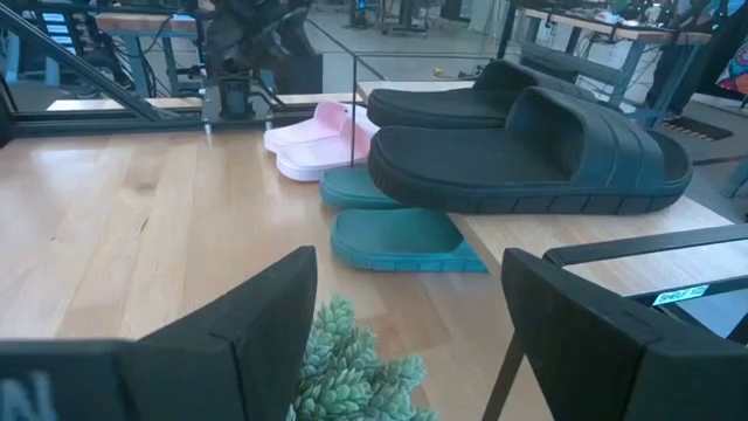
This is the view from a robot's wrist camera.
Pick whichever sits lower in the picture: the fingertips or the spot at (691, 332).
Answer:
The spot at (691, 332)
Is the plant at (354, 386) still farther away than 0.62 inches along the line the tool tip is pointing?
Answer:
Yep
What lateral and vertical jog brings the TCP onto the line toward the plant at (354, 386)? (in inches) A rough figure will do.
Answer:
left 1, then down 3
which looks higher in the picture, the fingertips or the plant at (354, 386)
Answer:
The fingertips
